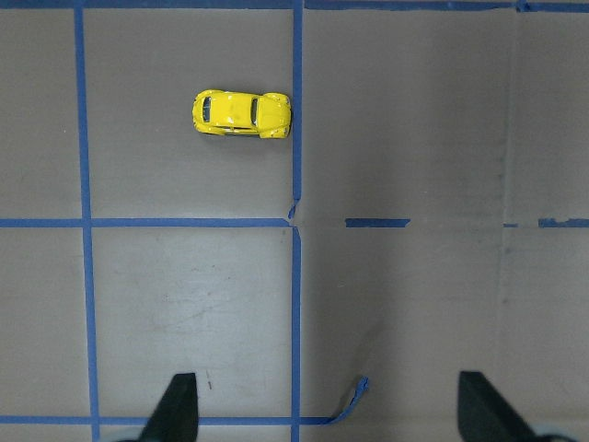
finger alignment to the car = 9.0 cm left and 14.1 cm up
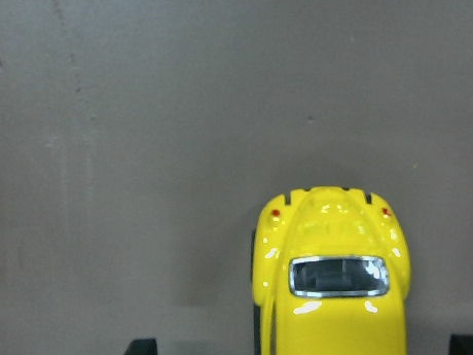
finger alignment to the car = 0.6 cm right and 3.6 cm up
